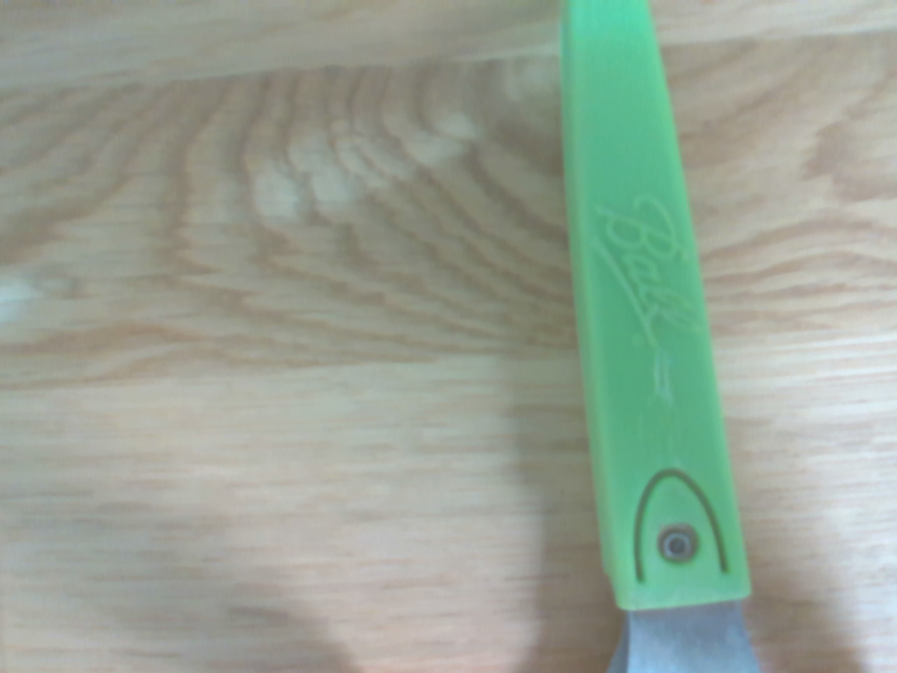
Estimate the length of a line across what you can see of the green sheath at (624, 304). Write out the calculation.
Actual size ≈ 1.8 cm
Edge pixels: (577, 312), (702, 292)
Size in the image = sqrt((702 - 577)^2 + (312 - 292)^2) = 127 px
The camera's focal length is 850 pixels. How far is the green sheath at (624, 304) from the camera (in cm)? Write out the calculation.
Distance from the camera = focal length * actual size / size in the image = 850 * 1.8 / 127 = 12.0 cm
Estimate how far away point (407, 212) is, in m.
0.14
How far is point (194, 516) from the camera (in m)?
0.14
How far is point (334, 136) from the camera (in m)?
0.14
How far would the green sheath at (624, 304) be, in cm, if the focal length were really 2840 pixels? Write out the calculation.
Distance from the camera = focal length * actual size / size in the image = 2840 * 1.8 / 127 = 40.3 cm
